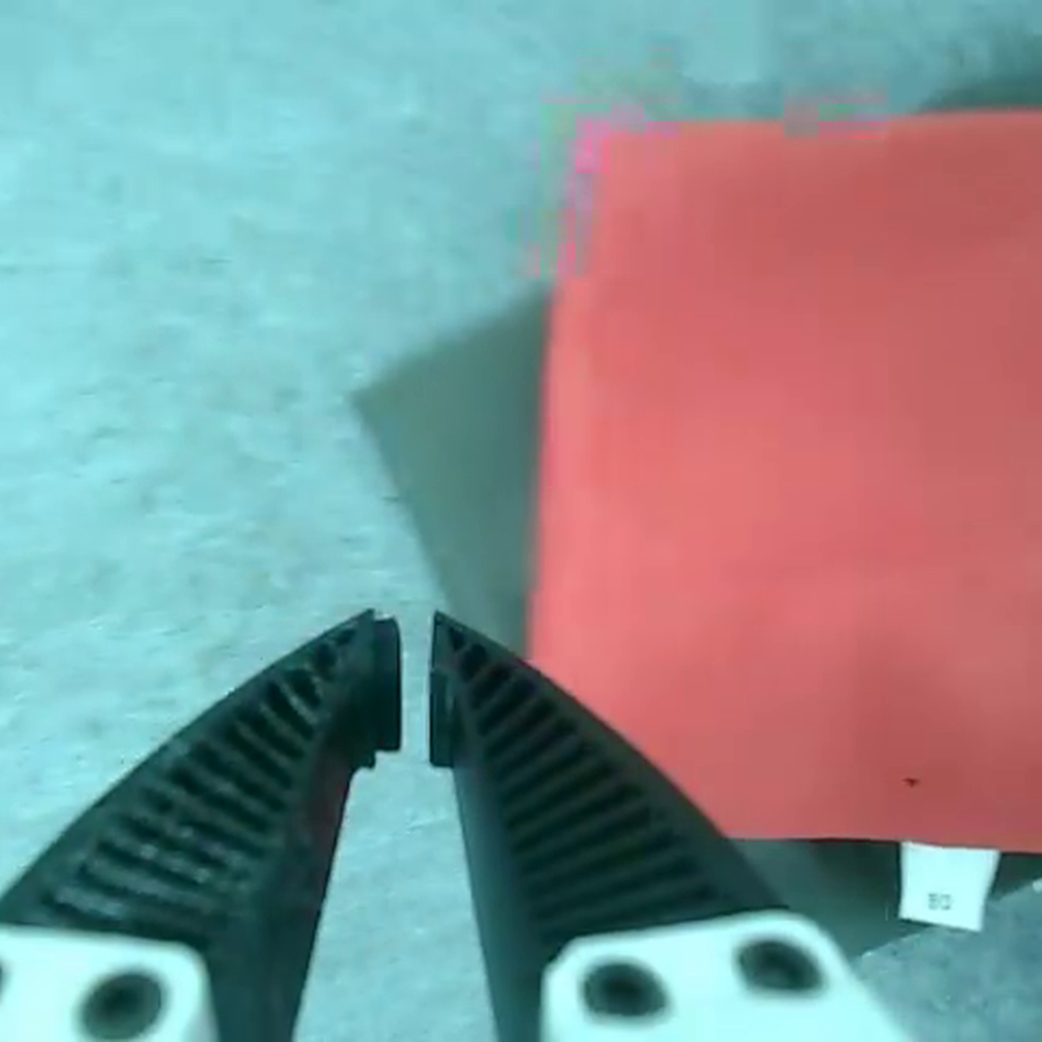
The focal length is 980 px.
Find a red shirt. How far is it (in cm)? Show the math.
Pixel: (841, 480)
Edges: (847, 131), (847, 836)
Size in the image = 836 − 131 = 705 px
True size ≈ 13.1 cm
Distance = focal length × true size ÷ size in the image = 980 × 13.1 ÷ 705 = 18.2 cm
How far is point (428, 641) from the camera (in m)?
0.24
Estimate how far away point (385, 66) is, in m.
0.23
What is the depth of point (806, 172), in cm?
18.8
